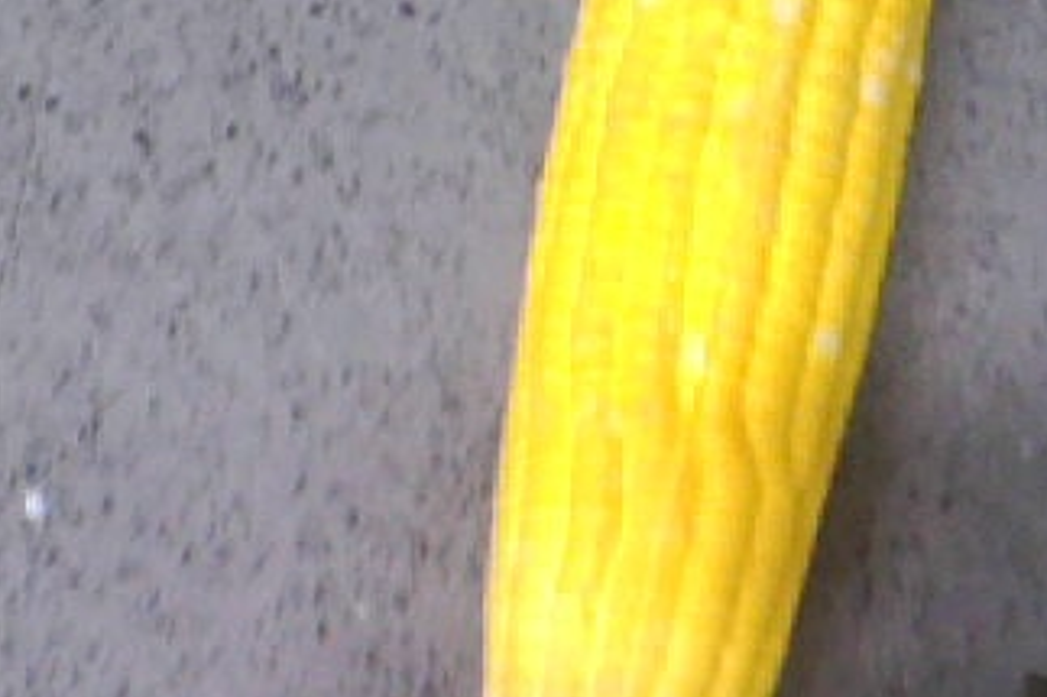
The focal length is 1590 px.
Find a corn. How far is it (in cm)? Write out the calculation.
Location: (747, 50)
Opposite edges: (519, 334), (851, 405)
Span in pixels = sqrt((851 - 519)^2 + (405 - 334)^2) = 340 px
Physical span: about 4.7 cm
Distance = focal length * physical span / span in pixels = 1590 * 4.7 / 340 = 22.0 cm
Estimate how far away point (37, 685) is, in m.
0.244
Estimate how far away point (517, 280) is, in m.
0.259
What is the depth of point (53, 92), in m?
0.272
